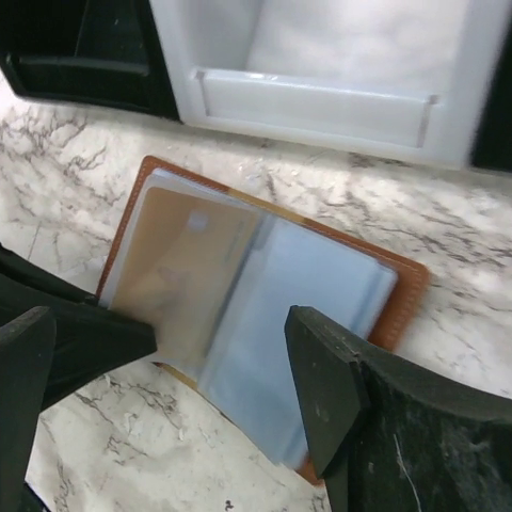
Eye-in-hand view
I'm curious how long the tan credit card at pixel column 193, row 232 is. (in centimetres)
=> About 7.3 centimetres, I think.
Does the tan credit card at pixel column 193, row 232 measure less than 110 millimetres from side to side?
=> Yes.
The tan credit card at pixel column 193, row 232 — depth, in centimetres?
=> 21.7 centimetres, roughly.
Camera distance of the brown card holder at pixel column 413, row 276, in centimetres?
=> I'd say 19.0 centimetres.
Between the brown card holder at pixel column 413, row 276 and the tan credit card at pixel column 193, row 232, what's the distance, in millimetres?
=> roughly 97 millimetres
